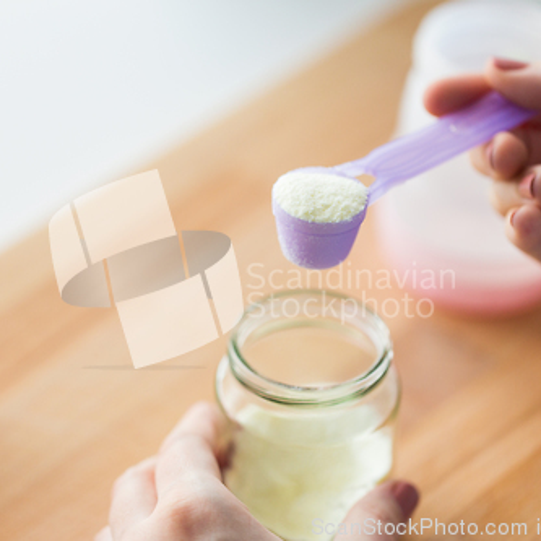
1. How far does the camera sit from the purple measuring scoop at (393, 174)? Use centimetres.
42.7 cm
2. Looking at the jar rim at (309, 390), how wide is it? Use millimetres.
54 mm
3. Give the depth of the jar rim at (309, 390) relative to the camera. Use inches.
15.9 in
